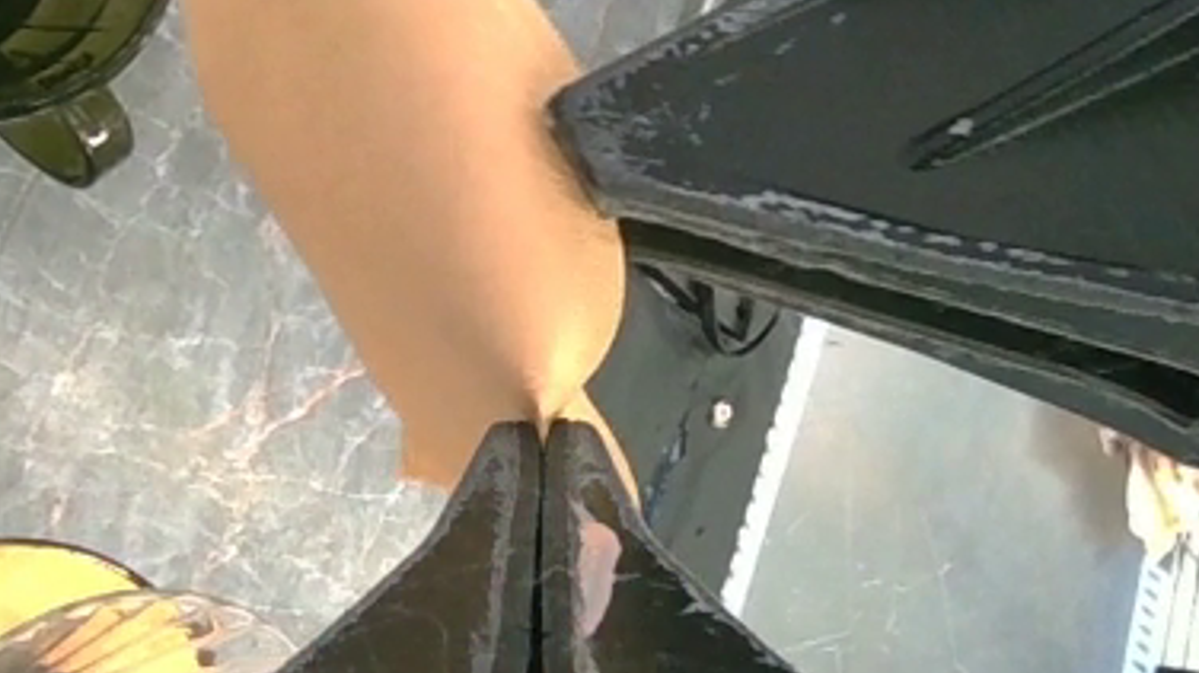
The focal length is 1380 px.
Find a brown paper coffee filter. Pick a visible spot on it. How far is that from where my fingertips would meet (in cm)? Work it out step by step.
Where the fingertips would meet: at (539, 442), depth ~ 14.9 cm
Brown paper coffee filter: at (381, 59), depth ~ 14.9 cm
Ahead = object depth - fingertip depth = 14.9 - 14.9 = 0.0 cm
Right of the fingertips ~ -1.7 cm
Down from the fingertips ~ -4.1 cm
Distance = sqrt(ahead**2 + right**2 + down**2) = sqrt(0.0**2 + (-1.7)**2 + (-4.1)**2) = 4.4 cm
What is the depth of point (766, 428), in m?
0.575
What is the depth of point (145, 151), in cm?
39.4
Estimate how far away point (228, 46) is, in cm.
15.6
